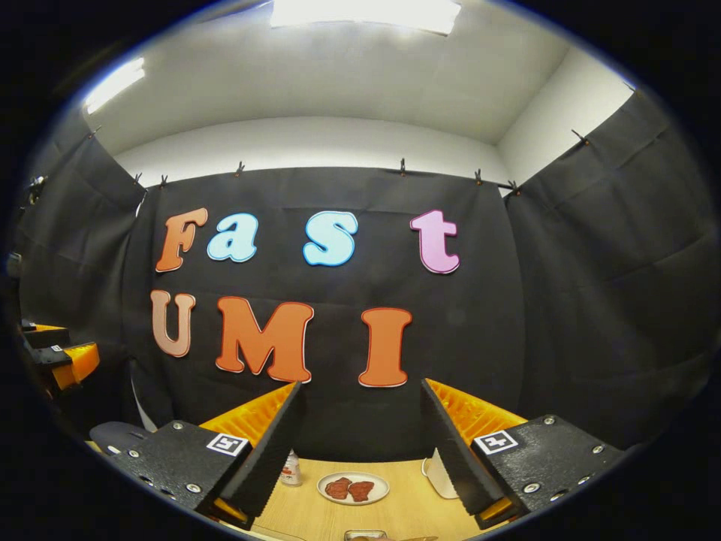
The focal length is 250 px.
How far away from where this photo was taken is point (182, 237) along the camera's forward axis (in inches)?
32.47

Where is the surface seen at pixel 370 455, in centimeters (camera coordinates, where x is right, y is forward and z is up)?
(3.4, 60.6, -73.1)

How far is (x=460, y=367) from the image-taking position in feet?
2.417

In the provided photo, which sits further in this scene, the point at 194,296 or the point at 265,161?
the point at 265,161

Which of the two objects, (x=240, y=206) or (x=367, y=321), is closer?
(x=367, y=321)

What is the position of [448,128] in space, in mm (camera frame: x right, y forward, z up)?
(1138, 2479, 2105)

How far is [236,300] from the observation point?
766mm

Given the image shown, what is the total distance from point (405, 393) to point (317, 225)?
0.750m

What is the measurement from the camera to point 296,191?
0.955 m

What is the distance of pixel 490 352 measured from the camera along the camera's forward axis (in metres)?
0.758

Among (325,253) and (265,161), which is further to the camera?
(265,161)

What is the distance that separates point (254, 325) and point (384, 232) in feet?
2.001

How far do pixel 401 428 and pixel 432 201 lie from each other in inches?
40.99

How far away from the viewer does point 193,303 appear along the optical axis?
0.746m

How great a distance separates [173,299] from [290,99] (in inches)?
98.21

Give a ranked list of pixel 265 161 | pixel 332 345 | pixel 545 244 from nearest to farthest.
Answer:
pixel 332 345
pixel 545 244
pixel 265 161

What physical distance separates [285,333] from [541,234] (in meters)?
1.208

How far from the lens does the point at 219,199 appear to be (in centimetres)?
90.5

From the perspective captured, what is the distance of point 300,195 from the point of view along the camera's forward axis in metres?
0.948

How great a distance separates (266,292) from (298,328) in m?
0.179

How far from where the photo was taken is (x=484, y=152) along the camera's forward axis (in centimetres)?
248.5

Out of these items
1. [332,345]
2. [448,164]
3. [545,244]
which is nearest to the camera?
[332,345]

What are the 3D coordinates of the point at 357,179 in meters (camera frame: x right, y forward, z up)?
(-0.012, 1.018, 0.466)
